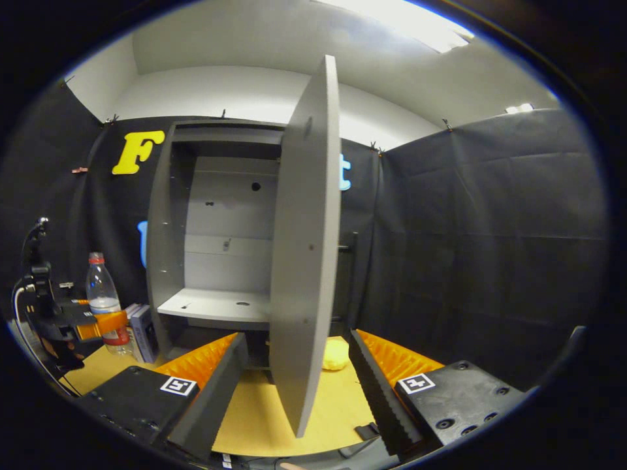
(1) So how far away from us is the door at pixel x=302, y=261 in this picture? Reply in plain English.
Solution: The door at pixel x=302, y=261 appears at a camera distance of 25.4 cm.
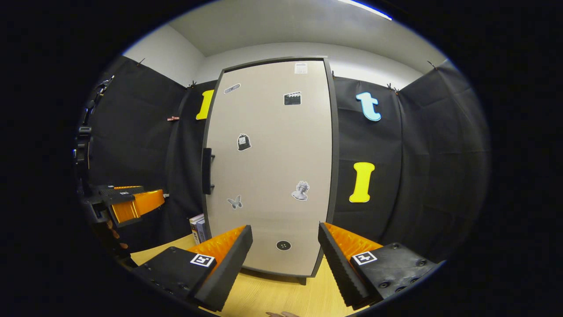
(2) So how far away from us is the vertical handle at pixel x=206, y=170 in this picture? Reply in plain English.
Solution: The vertical handle at pixel x=206, y=170 appears at a camera distance of 33.2 cm.
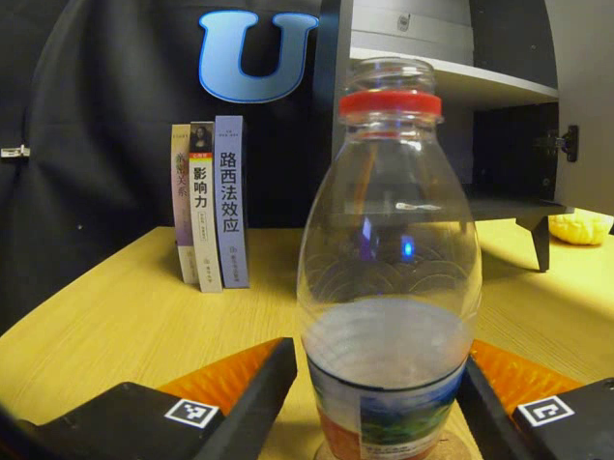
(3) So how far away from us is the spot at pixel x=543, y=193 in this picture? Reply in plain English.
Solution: The spot at pixel x=543, y=193 appears at a camera distance of 38.9 cm.
